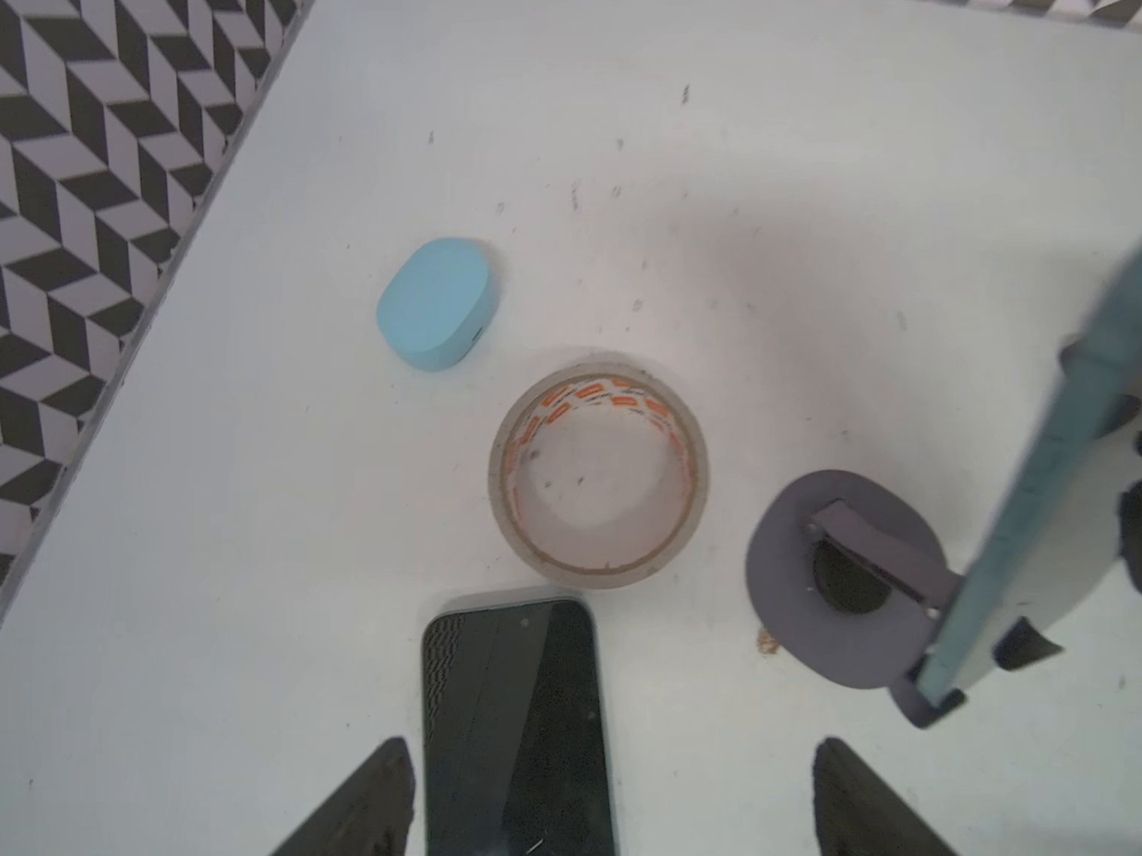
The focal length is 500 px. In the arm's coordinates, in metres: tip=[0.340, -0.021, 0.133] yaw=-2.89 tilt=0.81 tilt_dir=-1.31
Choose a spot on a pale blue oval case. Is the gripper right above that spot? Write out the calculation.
Pale blue oval case: at (439, 299)
Where the gripper would land: (601, 715)
Offset right in the picture ≈ -0.073 m
Offset up in the picture ≈ 0.167 m
Picture right, in the arm's axes = (cos(yaw), sin(yaw)) = (cos(-2.89), sin(-2.89)) = (-0.969, -0.249)
Picture up, in the arm's axes = (-sin(yaw), cos(yaw)) = (0.249, -0.969)
Move = offset right × picture right + offset up × picture up = -0.073 × (-0.969, -0.249) + 0.167 × (0.249, -0.969) = (0.112, -0.144) m
New position = tip + move = (0.340, -0.021) + (0.112, -0.144) = (0.452, -0.165) m
Distance to move = √(0.112² + (-0.144)²) = 0.182 m
Lined up (within 0.02 m)? 0.182 ≥ 0.02, so no
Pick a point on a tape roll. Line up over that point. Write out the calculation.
Tape roll: at (599, 452)
Where the gripper would land: (601, 715)
Offset right in the picture ≈ 0.002 m
Offset up in the picture ≈ 0.105 m
Picture right, in the arm's axes = (cos(yaw), sin(yaw)) = (cos(-2.89), sin(-2.89)) = (-0.969, -0.249)
Picture up, in the arm's axes = (-sin(yaw), cos(yaw)) = (0.249, -0.969)
Move = offset right × picture right + offset up × picture up = 0.002 × (-0.969, -0.249) + 0.105 × (0.249, -0.969) = (0.024, -0.102) m
New position = tip + move = (0.340, -0.021) + (0.024, -0.102) = (0.364, -0.123) m
Distance to move = √(0.024² + (-0.102)²) = 0.105 m
Lined up before the move (within 0.02 m)? 0.105 ≥ 0.02, so no
